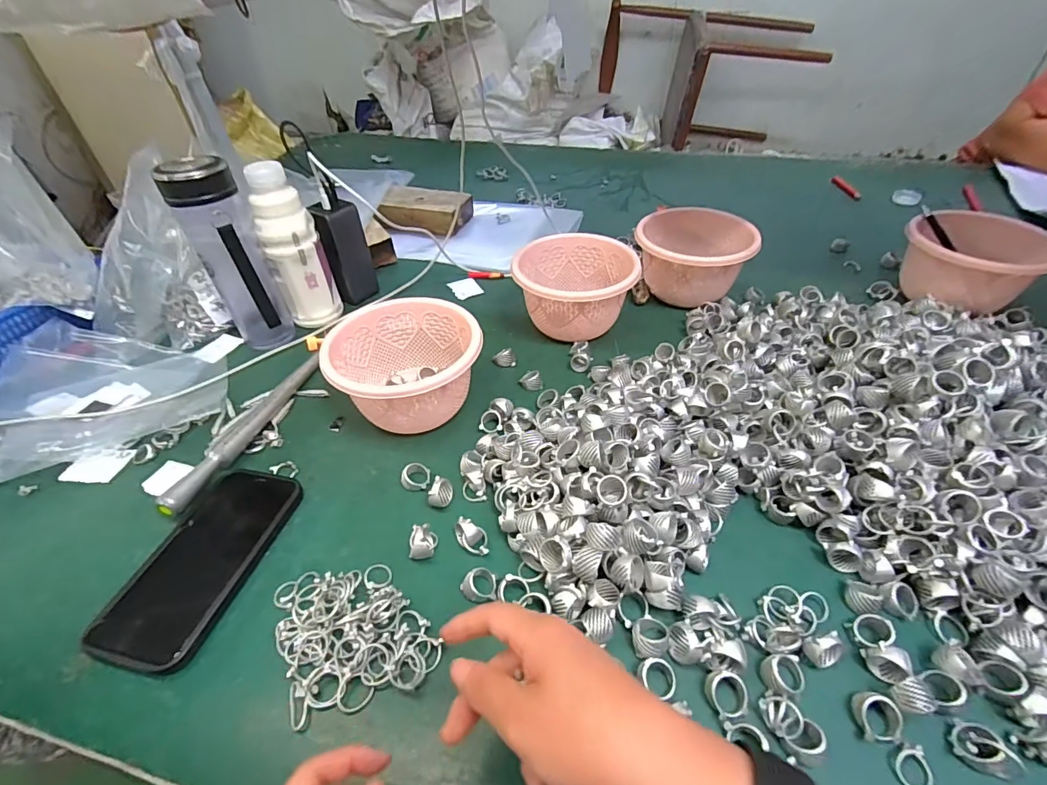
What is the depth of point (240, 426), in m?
0.462
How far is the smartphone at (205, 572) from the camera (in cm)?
36.5
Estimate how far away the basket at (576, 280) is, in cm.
57.6
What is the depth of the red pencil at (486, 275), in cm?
69.5
